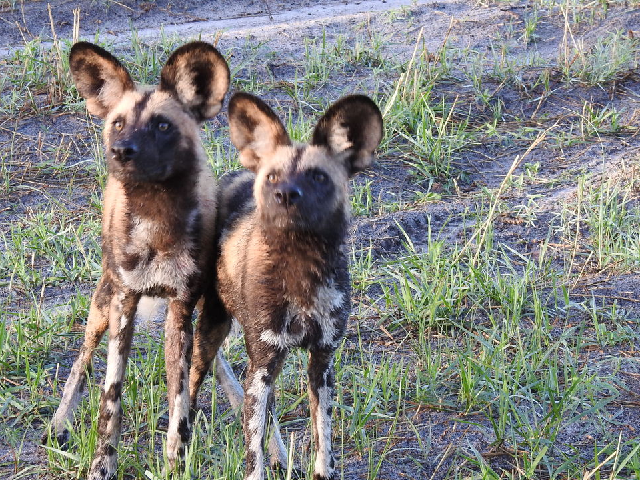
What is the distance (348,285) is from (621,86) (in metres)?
7.26

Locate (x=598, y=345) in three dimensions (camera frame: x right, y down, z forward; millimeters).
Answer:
(1232, 465, 7839)

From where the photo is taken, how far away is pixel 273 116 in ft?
19.1

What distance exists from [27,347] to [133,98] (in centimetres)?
176

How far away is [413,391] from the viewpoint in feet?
23.9

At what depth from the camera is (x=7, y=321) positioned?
26.9ft

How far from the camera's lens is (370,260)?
8865 mm

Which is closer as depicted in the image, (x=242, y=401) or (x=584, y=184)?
(x=242, y=401)

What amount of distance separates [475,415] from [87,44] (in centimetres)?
214

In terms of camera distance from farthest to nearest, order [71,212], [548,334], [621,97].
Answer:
[621,97], [71,212], [548,334]

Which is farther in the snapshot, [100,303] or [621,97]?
[621,97]

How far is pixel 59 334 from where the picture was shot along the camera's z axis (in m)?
7.84

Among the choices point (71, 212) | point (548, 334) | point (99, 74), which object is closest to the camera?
point (99, 74)

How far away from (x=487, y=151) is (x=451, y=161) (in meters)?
0.57

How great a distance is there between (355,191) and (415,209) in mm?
400

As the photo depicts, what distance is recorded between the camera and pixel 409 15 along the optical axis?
596 inches

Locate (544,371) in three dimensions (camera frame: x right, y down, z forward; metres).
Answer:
(0.94, 0.55, 7.39)

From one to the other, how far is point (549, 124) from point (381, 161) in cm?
152

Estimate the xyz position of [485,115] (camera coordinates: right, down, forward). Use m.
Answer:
(1.13, -0.85, 12.13)

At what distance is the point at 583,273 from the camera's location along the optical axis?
29.4 feet

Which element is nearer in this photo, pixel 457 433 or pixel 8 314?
pixel 457 433

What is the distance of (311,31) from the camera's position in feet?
47.8

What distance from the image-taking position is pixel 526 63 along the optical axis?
13172 mm
